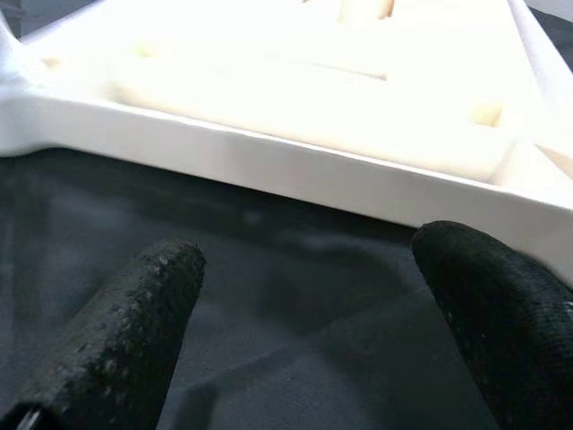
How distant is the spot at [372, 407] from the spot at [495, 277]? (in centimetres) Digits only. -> 8.5
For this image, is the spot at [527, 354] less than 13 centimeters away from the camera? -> Yes.
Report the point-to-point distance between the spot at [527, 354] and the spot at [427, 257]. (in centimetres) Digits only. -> 3.7
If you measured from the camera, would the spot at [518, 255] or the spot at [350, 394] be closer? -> spot at [518, 255]
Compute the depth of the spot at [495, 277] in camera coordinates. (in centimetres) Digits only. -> 7.1
